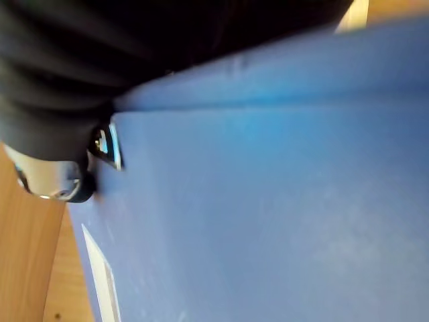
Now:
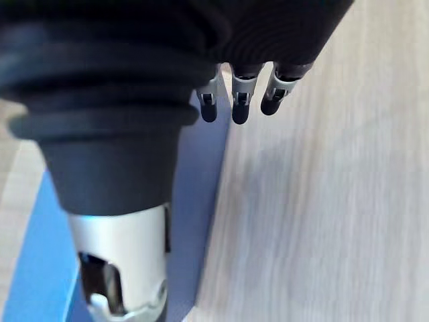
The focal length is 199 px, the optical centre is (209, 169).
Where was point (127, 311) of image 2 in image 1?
moved
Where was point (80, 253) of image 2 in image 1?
moved
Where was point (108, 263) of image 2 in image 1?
moved
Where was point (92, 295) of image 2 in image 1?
moved
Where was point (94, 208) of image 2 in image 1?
moved
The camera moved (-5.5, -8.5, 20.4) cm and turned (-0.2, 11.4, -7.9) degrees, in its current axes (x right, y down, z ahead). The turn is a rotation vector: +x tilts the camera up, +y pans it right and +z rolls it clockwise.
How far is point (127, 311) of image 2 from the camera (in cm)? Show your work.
In image 1: it moved, so can't triangulate
Depth ≈ 6.4 cm
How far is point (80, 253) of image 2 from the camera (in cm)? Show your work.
In image 1: it moved, so can't triangulate
Depth ≈ 5.7 cm
